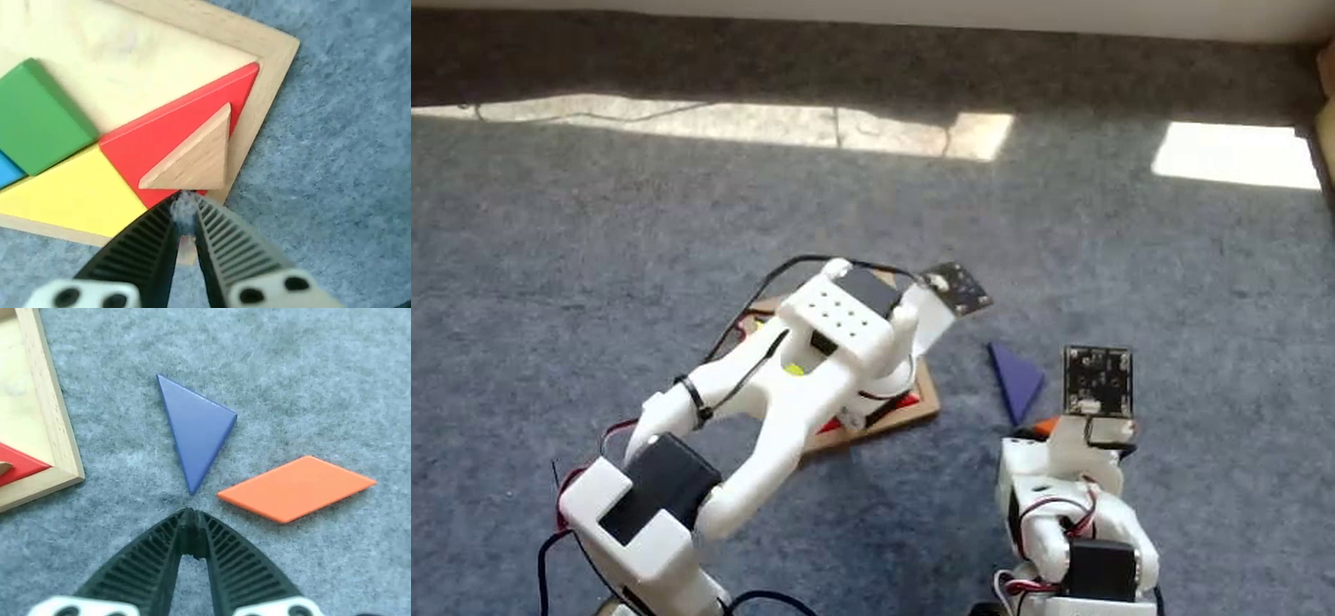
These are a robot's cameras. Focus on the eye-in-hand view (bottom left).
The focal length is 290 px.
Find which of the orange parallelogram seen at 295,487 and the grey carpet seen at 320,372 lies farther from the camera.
grey carpet
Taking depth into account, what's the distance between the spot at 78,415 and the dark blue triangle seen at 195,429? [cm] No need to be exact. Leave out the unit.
7
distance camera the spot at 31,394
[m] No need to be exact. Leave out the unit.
0.16
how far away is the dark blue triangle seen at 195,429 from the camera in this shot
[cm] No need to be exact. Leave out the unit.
14
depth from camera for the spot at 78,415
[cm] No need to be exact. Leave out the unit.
16
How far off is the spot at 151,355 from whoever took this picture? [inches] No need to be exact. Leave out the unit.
6
